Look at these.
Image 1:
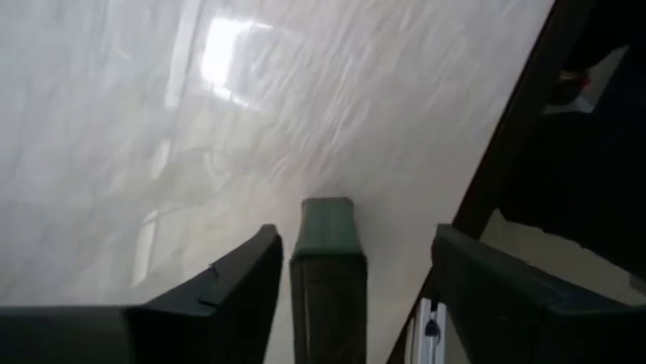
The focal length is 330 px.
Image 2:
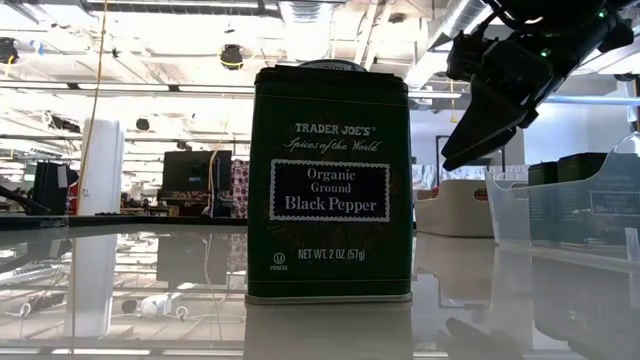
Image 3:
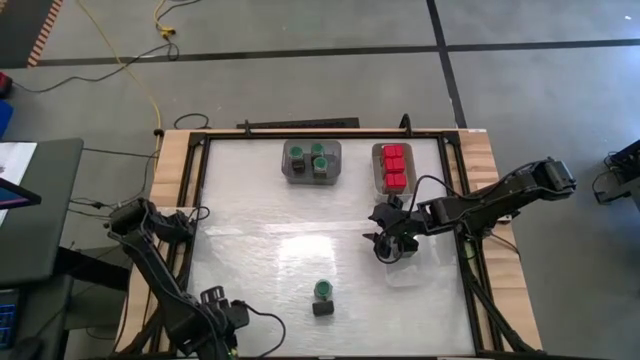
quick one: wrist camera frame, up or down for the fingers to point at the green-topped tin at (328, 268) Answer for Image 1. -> down
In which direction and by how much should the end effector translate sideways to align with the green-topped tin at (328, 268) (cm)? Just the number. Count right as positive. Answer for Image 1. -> -0.9
